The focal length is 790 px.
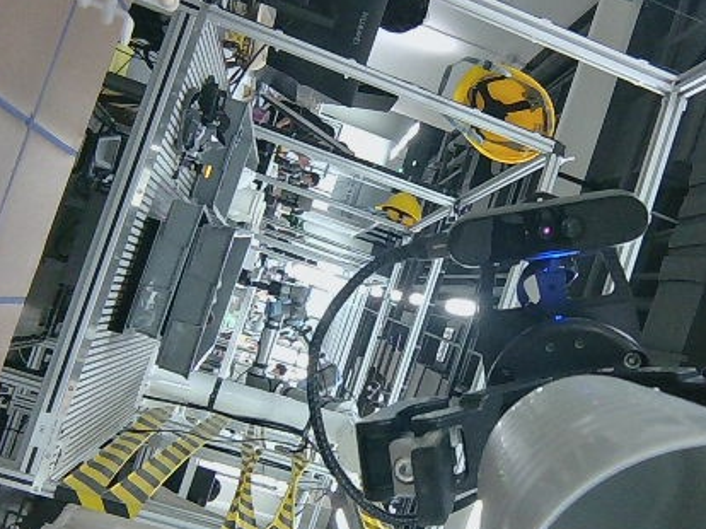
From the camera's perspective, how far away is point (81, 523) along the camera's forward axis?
2.51 metres

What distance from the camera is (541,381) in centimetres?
28.0

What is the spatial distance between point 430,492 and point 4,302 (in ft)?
3.57

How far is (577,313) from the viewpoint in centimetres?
31.8

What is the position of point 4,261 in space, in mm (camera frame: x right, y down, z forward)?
(-478, -2, 1141)

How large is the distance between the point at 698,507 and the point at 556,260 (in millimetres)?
150

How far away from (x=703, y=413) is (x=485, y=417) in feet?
0.38

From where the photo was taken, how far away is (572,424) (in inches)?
6.13

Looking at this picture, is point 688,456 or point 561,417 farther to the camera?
point 688,456

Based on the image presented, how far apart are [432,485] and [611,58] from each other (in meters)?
1.05

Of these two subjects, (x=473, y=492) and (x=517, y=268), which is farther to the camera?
(x=517, y=268)

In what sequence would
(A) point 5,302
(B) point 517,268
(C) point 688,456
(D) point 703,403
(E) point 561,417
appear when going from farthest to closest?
(A) point 5,302, (B) point 517,268, (D) point 703,403, (C) point 688,456, (E) point 561,417

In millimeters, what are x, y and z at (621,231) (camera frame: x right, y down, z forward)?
(112, -14, 322)

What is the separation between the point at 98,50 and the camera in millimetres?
1242

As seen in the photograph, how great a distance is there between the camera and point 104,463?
1883 millimetres

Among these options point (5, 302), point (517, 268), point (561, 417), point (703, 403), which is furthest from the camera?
point (5, 302)

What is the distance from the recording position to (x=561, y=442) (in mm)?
149

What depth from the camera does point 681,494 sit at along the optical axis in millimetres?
200

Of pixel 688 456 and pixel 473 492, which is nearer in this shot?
pixel 688 456

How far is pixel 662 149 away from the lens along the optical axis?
129.0 centimetres

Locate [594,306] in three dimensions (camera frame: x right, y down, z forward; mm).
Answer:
(99, 17, 318)

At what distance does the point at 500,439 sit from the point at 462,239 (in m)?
0.16

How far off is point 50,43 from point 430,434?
961 mm
